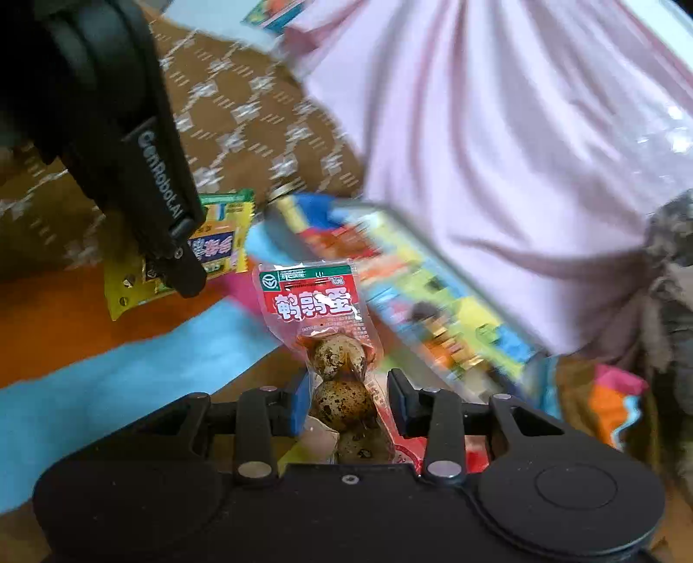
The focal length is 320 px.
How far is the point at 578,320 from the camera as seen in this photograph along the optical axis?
1.564 ft

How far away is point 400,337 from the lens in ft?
0.89

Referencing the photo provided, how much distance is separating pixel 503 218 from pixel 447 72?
0.991ft

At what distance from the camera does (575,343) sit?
0.47 m

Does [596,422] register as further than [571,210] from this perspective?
No

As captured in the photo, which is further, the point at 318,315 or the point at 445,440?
the point at 318,315

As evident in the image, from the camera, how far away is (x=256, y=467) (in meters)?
0.06

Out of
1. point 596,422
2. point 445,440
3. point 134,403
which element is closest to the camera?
point 445,440

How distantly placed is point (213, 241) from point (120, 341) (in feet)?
0.31

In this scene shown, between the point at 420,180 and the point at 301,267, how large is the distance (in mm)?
387

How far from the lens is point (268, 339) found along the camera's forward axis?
0.24 meters

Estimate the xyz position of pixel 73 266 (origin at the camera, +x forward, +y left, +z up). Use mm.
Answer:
(159, 189, 22)

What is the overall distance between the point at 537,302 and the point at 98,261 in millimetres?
582

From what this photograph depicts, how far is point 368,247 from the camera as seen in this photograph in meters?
0.41

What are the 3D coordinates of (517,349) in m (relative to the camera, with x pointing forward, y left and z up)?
(0.425, -0.244, -0.075)

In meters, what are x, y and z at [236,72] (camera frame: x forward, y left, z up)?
(0.350, 0.160, 0.315)

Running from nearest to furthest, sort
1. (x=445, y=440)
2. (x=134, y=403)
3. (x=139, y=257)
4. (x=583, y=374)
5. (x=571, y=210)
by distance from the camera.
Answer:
1. (x=445, y=440)
2. (x=139, y=257)
3. (x=134, y=403)
4. (x=583, y=374)
5. (x=571, y=210)

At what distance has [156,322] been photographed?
199mm

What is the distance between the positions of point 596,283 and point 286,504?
634 mm

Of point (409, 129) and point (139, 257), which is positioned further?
point (409, 129)

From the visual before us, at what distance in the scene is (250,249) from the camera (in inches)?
12.37

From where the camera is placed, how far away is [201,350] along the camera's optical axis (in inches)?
8.04

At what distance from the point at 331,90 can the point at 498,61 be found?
32.3cm
